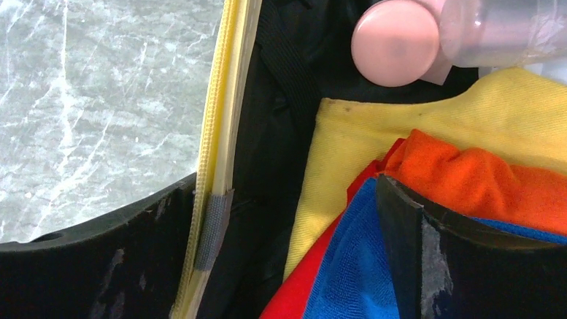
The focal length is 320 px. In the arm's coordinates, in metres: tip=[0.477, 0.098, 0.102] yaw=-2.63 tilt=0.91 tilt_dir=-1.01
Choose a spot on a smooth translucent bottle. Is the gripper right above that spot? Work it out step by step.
Smooth translucent bottle: pixel (516, 20)
Where the gripper would land: (301, 175)
Gap right in the picture ~ 0.110 m
Gap up in the picture ~ 0.079 m
Picture right, in the arm's axes = (cos(yaw), sin(yaw)) = (cos(-2.63), sin(-2.63)) = (-0.872, -0.490)
Picture up, in the arm's axes = (-sin(yaw), cos(yaw)) = (0.490, -0.872)
Move = gap right * picture right + gap up * picture up = 0.110 * (-0.872, -0.490) + 0.079 * (0.490, -0.872) = (-0.057, -0.123) m
Goal = tip + move = (0.477, 0.098) + (-0.057, -0.123) = (0.420, -0.025) m
Length of the move = sqrt((-0.057)**2 + (-0.123)**2) = 0.136 m
Lined up (within 0.02 m)? 0.136 >= 0.02, so no
